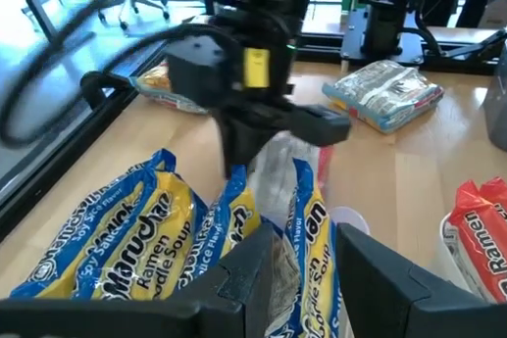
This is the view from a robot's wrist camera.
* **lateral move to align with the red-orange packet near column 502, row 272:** Right by 107 mm
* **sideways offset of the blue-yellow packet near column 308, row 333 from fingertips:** Right by 6 mm
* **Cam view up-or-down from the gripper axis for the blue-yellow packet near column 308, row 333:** Down
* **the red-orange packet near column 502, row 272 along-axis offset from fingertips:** 38 mm
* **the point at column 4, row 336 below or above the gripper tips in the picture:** Below
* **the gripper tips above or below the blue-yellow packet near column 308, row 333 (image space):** Above
